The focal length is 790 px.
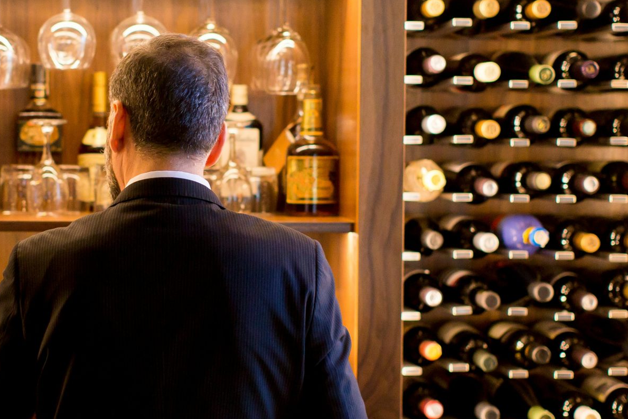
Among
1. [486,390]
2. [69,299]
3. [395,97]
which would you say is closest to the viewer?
[69,299]

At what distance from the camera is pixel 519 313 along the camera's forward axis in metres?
2.41

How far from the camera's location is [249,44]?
2.57 m

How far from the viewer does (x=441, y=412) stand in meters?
2.31

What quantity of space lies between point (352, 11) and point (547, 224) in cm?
96

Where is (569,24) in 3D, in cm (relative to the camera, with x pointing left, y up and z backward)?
(-71, 53, -236)

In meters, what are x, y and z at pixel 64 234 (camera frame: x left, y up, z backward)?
(0.41, -0.04, -1.24)

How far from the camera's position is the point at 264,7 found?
8.42 ft

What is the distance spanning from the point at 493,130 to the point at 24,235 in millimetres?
1440

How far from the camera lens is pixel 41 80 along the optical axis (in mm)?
2305

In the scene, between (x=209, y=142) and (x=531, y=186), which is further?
(x=531, y=186)

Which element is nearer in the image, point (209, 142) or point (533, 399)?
point (209, 142)

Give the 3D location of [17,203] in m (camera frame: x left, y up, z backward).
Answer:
(0.89, 0.02, -2.27)

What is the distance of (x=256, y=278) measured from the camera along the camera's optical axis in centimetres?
127

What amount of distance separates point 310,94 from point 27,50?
0.87 meters

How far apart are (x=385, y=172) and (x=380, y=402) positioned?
0.63 m

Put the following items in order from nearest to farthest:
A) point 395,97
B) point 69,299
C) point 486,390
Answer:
point 69,299, point 395,97, point 486,390

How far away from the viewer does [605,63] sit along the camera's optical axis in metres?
2.52

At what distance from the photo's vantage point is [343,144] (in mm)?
2359

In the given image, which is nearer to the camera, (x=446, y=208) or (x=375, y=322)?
(x=375, y=322)

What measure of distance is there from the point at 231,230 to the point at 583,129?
4.87ft

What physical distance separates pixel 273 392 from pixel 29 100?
59.9 inches

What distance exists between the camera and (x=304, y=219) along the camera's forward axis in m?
2.26
